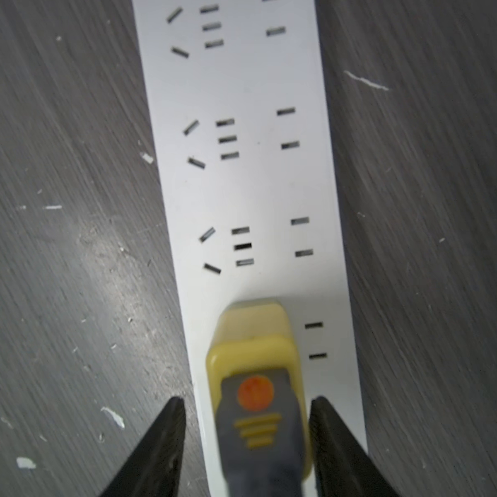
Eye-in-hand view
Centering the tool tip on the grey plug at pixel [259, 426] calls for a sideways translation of 0.1 cm right.
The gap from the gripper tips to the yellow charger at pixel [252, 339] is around 3.3 cm.
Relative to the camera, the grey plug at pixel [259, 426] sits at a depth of 6.4 cm.
